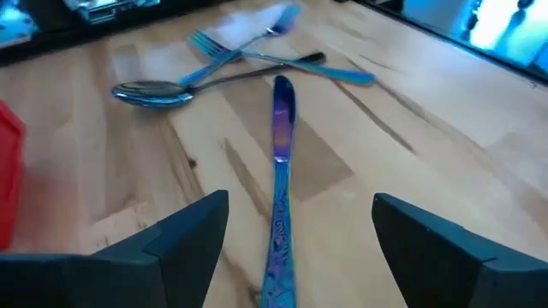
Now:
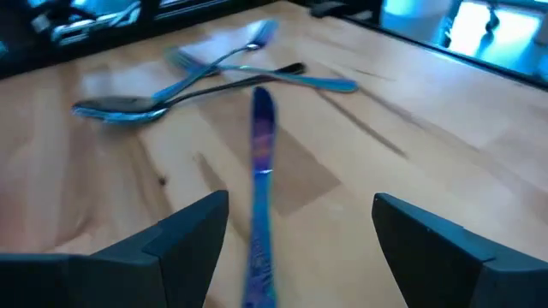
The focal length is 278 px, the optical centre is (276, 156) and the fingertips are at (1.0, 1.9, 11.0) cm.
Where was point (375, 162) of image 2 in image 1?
[386, 156]
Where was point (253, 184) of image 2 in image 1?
[273, 171]
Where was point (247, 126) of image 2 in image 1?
[268, 114]
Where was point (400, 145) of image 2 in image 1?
[410, 140]
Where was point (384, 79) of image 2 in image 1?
[400, 72]
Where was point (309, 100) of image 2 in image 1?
[327, 91]
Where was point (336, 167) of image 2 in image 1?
[350, 158]
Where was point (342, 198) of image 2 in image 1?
[354, 187]
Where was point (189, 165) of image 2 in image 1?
[216, 150]
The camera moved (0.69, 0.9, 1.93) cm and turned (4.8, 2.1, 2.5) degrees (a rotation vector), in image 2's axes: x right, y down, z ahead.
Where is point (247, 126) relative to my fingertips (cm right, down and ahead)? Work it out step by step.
In image 1: (268, 114)
Lens distortion: small, but the point shifts too little to triangulate reliably
Depth ≈ 22.0 cm
Right of the camera = (x − centre x) × depth / focal length = (247 − 276) × 22.0 / 278 = -2.3 cm
Down from the camera = (y − centre y) × depth / focal length = (126 − 156) × 22.0 / 278 = -2.4 cm
Offset = (right, down, depth) − fingertips = (-2.3, -2.4, 22.0) − (1.0, 1.9, 11.0) = (-3.3, -4.3, 11.0) cm
Is that point where the fingertips would close? no
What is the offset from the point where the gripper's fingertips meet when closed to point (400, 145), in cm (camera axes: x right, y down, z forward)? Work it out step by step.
In image 1: (410, 140)
Lens distortion: small
Corrected for the turn = (410, 140) rotated by (-4.8, -2.1, -2.5) degrees = (397, 158)
Shift in y = 158 − 145 = 13 px
Pixels from centre = 158 − 156 = 2 px
Depth = (focal length × move down − pixels from centre × move ahead) / shift = (278 × 0.9 − 2 × 1.93) / 13 = (250.2 − 3.86) / 13 = 246.34 / 13 = 18.9 cm
Right of the camera = (x − centre x) × depth / focal length = (400 − 276) × 18.9 / 278 = 8.4 cm
Down from the camera = (y − centre y) × depth / focal length = (145 − 156) × 18.9 / 278 = -0.7 cm
Offset = (right, down, depth) − fingertips = (8.4, -0.7, 18.9) − (1.0, 1.9, 11.0) = (7.4, -2.6, 7.9) cm
Is that point where the fingertips would close? no
